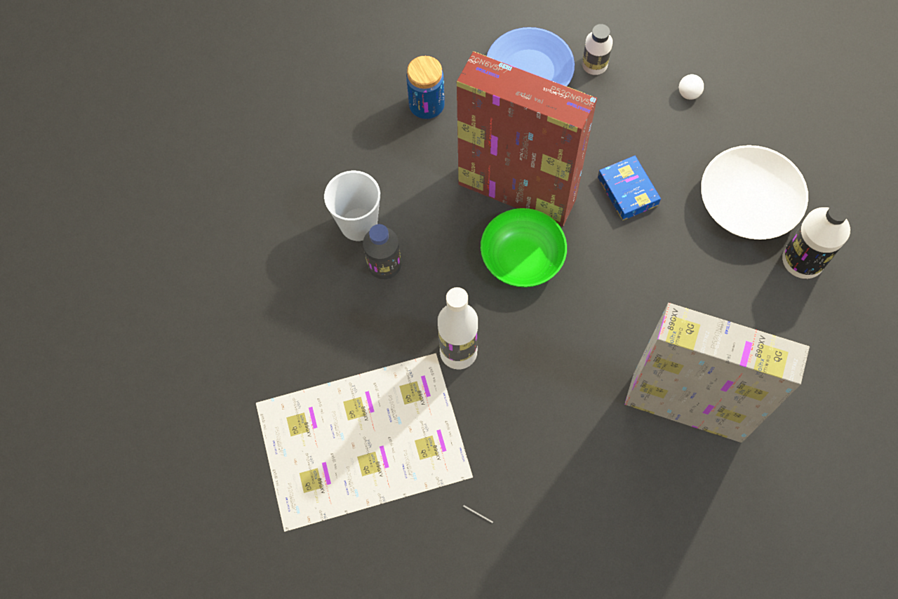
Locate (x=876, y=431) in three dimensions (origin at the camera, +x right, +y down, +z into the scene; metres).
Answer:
(0.664, 0.205, 1.574)

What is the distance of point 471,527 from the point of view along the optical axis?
1.530 m

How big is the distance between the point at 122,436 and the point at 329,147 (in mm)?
601

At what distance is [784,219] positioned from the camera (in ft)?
5.572

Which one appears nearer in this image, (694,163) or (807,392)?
(807,392)

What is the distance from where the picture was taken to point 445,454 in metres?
1.573

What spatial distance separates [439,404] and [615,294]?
0.344 metres

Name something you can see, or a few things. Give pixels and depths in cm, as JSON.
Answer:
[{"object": "box", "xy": [521, 137], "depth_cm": 151.9}, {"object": "bottle", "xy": [457, 330], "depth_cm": 148.1}]

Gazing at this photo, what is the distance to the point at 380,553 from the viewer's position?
59.76 inches

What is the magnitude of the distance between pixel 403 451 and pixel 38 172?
81.9cm

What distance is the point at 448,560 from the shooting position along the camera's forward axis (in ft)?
4.963

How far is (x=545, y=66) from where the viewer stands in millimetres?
1834

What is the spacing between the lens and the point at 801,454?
1563mm

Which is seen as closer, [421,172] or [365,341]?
[365,341]

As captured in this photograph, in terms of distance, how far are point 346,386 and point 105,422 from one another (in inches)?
15.09

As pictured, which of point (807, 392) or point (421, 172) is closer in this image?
point (807, 392)

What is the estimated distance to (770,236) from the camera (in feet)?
5.477

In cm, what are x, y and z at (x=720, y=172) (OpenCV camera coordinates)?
(46.3, -21.6, 173.2)
